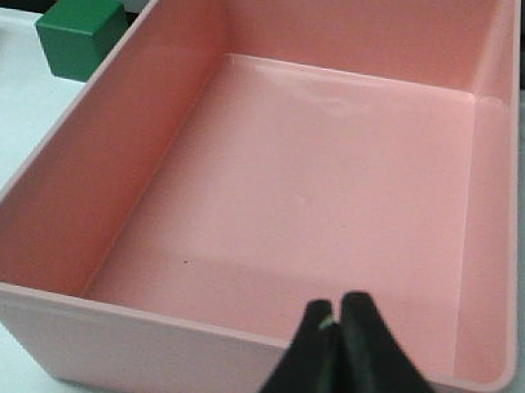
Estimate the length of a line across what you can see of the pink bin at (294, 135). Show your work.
Real size ~ 23.7 cm
Edges: (38, 148), (515, 217)
Apparent size = sqrt((515 - 38)**2 + (217 - 148)**2) = 482 px
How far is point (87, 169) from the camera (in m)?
0.360
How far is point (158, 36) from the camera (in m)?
0.422
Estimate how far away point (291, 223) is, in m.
0.420
